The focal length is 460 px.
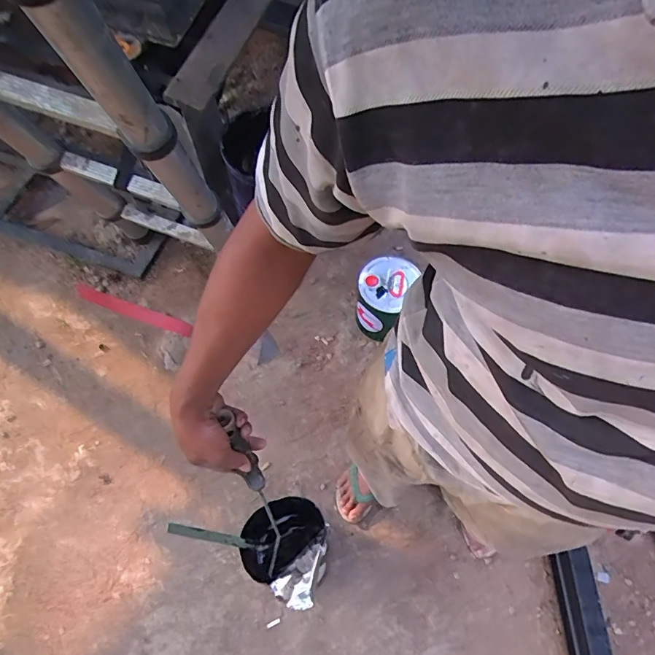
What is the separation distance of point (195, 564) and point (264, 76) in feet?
6.621

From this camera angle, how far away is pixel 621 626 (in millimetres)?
1128

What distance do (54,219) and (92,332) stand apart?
48.5cm

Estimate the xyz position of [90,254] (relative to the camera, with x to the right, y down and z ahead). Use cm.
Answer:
(-80.1, -24.6, 156.9)

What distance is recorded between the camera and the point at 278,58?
2.331 m

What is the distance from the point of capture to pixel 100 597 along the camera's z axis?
3.769 feet

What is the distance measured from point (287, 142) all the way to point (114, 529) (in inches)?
49.82

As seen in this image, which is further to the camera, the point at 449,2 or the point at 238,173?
the point at 238,173

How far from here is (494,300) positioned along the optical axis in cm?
22.9

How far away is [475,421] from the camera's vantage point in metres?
0.355

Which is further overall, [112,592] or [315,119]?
[112,592]

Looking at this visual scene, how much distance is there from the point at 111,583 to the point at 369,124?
4.375 feet

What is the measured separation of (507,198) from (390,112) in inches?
2.27

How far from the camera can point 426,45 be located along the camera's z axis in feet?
0.532

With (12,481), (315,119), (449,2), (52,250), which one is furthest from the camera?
(52,250)

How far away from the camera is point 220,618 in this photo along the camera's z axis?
3.687 feet

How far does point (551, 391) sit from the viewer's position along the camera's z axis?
0.890 ft

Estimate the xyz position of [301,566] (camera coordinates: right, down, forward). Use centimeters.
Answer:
(-5.3, 49.2, 95.5)

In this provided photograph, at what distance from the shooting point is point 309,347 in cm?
146.7

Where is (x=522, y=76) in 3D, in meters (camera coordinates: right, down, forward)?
(0.063, -0.081, 0.150)

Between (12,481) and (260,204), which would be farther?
(12,481)

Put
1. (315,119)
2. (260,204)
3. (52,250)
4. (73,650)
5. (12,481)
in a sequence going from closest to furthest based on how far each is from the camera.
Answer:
(315,119), (260,204), (73,650), (12,481), (52,250)
